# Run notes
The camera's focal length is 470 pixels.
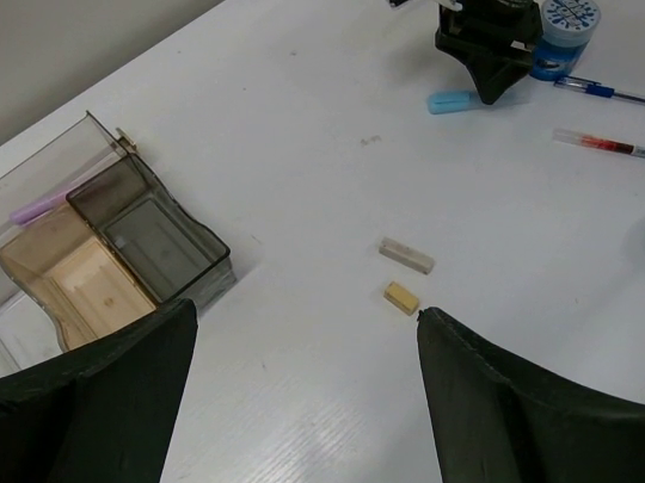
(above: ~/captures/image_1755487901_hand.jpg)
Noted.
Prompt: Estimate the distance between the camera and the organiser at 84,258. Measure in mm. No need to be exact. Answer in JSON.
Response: {"answer_mm": 497}

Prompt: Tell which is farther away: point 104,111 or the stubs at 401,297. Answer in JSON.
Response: {"answer": "point 104,111"}

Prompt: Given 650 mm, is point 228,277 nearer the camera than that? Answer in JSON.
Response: {"answer": true}

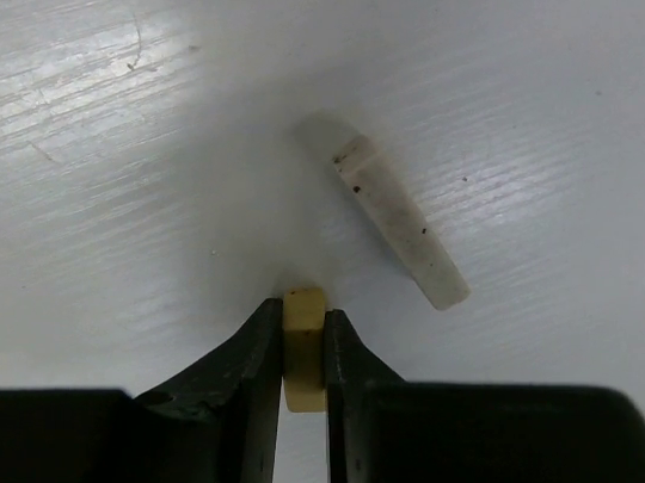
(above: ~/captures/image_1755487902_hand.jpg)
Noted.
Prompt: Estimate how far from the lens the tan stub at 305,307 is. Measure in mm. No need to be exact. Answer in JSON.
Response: {"answer_mm": 138}

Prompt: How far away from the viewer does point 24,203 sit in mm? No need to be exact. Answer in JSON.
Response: {"answer_mm": 123}

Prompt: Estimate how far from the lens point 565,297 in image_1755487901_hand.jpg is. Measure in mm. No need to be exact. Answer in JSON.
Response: {"answer_mm": 453}

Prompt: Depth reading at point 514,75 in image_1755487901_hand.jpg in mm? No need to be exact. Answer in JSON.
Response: {"answer_mm": 488}

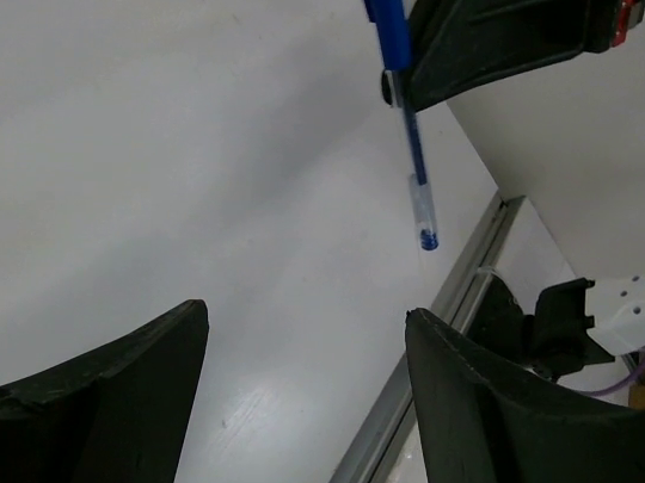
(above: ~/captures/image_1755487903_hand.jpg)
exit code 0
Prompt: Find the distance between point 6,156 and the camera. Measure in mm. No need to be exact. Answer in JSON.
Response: {"answer_mm": 306}

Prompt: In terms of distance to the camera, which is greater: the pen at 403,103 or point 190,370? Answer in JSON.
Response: {"answer": "pen at 403,103"}

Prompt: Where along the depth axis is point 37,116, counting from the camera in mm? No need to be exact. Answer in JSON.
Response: {"answer_mm": 326}

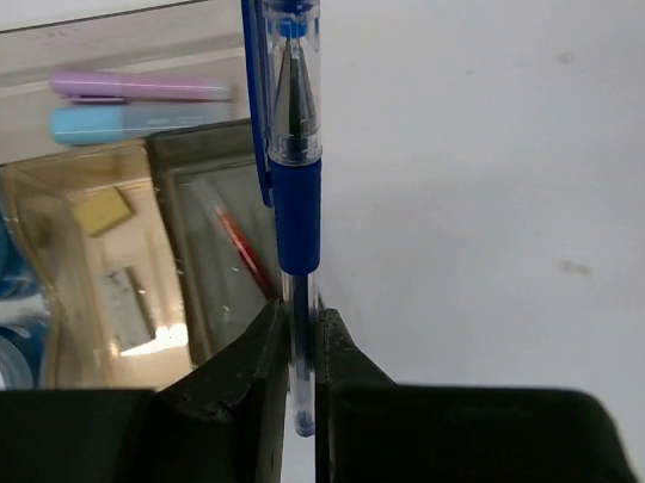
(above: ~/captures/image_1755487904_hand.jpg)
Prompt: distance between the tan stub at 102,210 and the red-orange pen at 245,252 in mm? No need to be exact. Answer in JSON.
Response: {"answer_mm": 98}

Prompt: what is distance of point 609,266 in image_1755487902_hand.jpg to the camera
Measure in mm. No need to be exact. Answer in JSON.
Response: {"answer_mm": 166}

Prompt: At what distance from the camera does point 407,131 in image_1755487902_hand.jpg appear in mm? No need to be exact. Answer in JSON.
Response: {"answer_mm": 133}

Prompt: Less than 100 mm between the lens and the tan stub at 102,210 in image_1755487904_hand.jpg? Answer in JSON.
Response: {"answer": false}

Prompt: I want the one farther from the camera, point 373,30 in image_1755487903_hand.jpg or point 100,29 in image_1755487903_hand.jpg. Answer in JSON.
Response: {"answer": "point 373,30 in image_1755487903_hand.jpg"}

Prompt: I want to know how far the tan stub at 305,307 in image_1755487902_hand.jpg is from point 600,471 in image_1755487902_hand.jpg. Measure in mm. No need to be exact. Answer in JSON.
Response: {"answer_mm": 110}

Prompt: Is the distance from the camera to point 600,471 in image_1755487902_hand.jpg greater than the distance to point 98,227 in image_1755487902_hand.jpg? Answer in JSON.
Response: {"answer": false}

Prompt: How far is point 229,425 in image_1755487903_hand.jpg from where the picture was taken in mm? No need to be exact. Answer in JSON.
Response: {"answer_mm": 348}

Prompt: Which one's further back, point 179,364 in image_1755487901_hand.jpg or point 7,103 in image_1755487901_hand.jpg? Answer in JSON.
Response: {"answer": "point 7,103 in image_1755487901_hand.jpg"}

